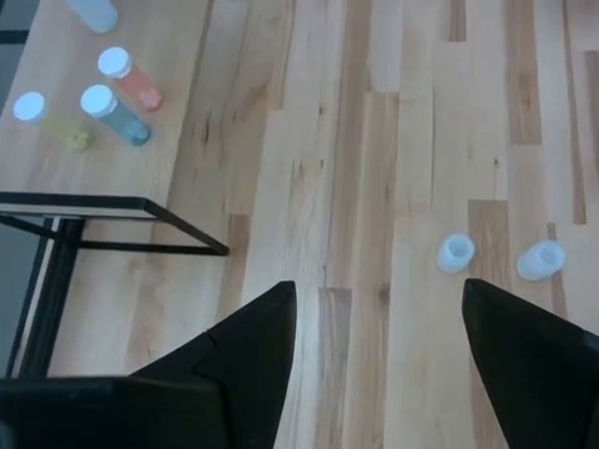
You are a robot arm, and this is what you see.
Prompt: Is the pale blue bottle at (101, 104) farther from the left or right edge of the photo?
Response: right

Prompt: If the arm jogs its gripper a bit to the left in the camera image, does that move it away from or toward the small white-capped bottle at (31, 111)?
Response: toward

